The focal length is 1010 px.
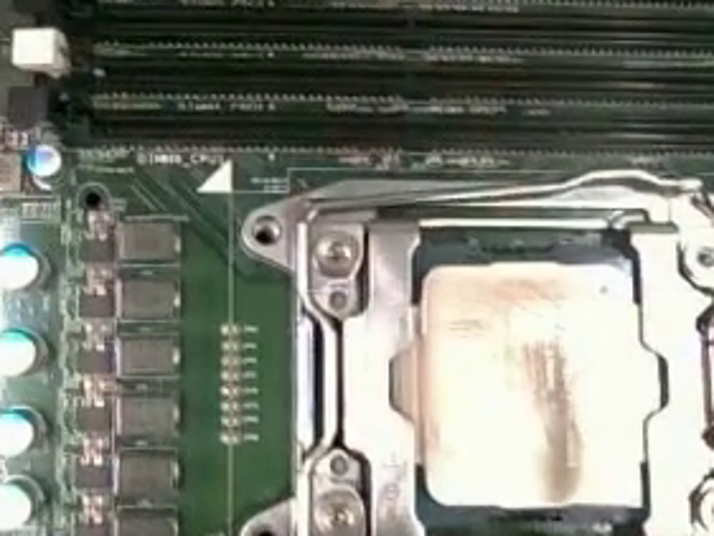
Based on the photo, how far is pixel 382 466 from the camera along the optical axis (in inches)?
7.07

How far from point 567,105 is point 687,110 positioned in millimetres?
24

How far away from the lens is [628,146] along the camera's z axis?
19.7 cm

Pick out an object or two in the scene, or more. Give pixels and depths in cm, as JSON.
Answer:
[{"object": "cpu cover", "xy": [351, 369], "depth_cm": 18.2}]

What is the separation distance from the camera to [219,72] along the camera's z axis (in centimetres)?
18.7

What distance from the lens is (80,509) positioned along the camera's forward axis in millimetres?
178

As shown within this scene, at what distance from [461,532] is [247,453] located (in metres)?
0.041

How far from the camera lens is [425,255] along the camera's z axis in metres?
0.186

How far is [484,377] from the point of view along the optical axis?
0.600ft

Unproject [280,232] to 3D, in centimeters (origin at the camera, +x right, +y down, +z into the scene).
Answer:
(-1.4, -0.7, 18.8)

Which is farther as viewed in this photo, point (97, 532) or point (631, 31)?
point (631, 31)

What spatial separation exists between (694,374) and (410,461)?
55mm

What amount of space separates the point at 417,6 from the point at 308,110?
3.0 cm

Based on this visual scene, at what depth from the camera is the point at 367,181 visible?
0.623 feet

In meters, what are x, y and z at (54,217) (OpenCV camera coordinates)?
(-0.056, -0.009, 0.183)

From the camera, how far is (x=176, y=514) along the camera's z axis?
180 mm
